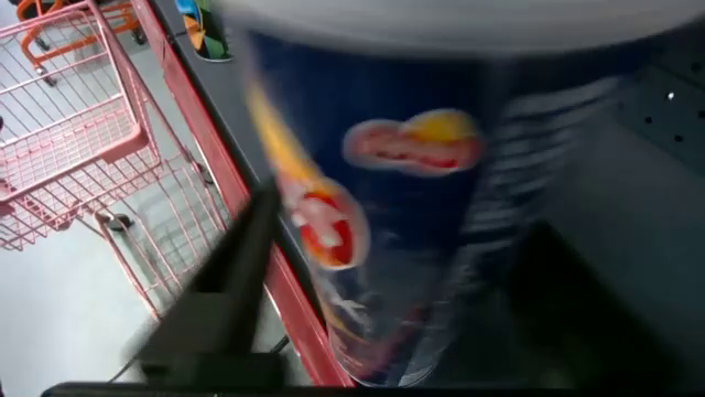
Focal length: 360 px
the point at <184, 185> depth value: 138 centimeters
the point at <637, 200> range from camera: 26 centimeters
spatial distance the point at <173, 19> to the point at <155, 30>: 3 centimeters
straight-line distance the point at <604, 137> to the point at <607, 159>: 3 centimeters
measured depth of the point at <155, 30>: 44 centimeters
